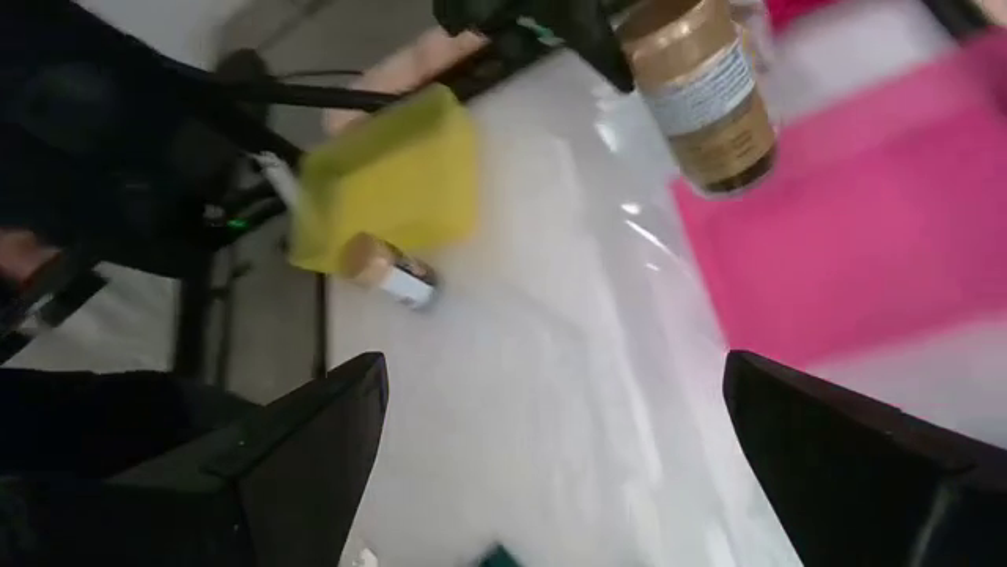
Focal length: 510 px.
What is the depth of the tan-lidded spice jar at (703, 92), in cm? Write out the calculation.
Real size ~ 5.5 cm
Edges: (652, 112), (752, 74)
Size in pixels = sqrt((752 - 652)**2 + (112 - 74)**2) = 107 px
Depth = focal length * real size / size in pixels = 510 * 5.5 / 107 = 26.2 cm
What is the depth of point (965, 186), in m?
0.38
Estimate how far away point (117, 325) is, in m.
1.89
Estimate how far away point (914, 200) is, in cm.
39.6
